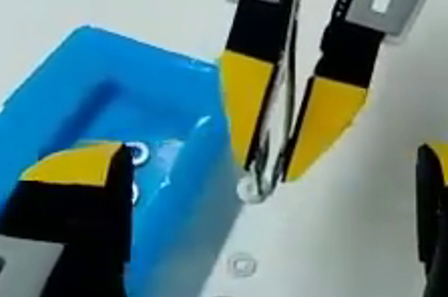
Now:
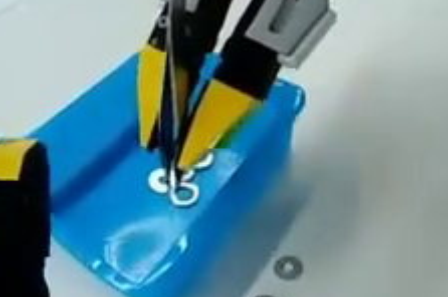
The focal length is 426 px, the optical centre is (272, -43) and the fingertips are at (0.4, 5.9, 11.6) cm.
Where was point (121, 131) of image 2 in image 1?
[64, 118]
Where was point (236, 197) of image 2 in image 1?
[183, 192]
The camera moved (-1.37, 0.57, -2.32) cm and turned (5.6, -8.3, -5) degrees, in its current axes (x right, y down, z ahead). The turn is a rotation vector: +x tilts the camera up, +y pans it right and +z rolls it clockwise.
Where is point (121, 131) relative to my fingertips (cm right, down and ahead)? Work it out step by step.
In image 1: (64, 118)
Lens distortion: too large to triangulate
Depth ≈ 27.1 cm
Right of the camera ≈ -10.7 cm
Down from the camera ≈ 12.4 cm
From the fingertips = (right, down, depth) - fingertips = (-10.7, 12.4, 27.1) - (0.4, 5.9, 11.6) = (-11.1, 6.5, 15.5) cm
Would the fingertips close on that exact spot? no
